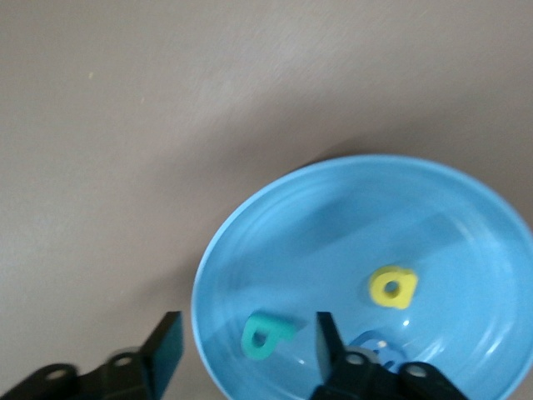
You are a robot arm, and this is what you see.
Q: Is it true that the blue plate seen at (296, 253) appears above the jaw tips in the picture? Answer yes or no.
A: Yes.
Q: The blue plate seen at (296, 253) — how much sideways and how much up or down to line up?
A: Right 0.027 metres; up 0.029 metres.
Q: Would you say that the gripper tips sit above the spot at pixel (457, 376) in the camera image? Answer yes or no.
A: Yes.
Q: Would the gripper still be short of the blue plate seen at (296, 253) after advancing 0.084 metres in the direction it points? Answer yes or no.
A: No.
